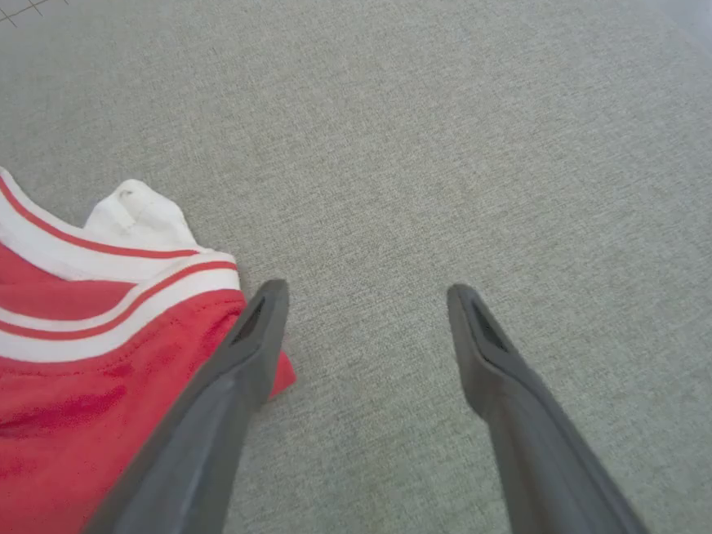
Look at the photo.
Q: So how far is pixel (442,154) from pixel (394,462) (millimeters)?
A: The distance of pixel (442,154) from pixel (394,462) is about 126 millimeters.
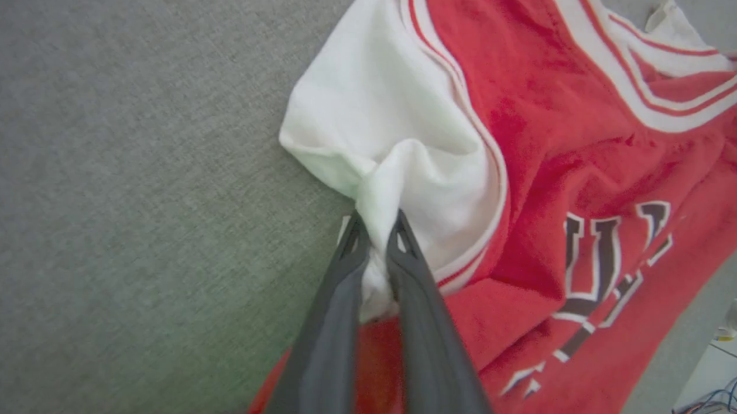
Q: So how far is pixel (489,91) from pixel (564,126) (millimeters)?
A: The distance of pixel (489,91) from pixel (564,126) is about 37 millimeters.
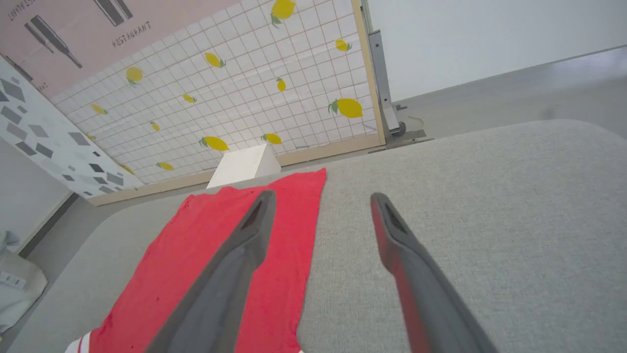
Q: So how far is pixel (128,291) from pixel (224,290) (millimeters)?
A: The distance of pixel (128,291) from pixel (224,290) is about 443 millimeters.
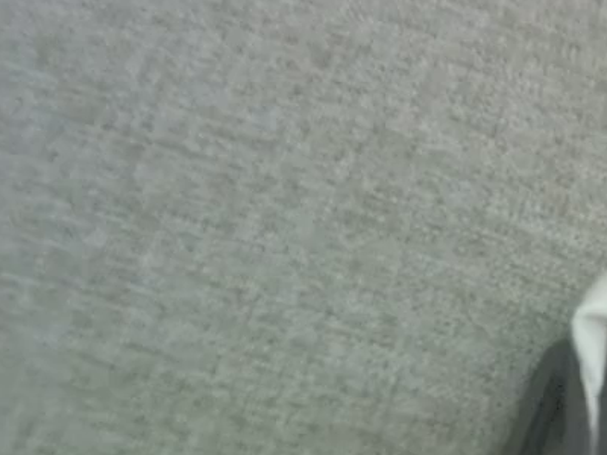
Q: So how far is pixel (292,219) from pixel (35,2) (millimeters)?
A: The distance of pixel (292,219) from pixel (35,2) is about 47 millimeters.
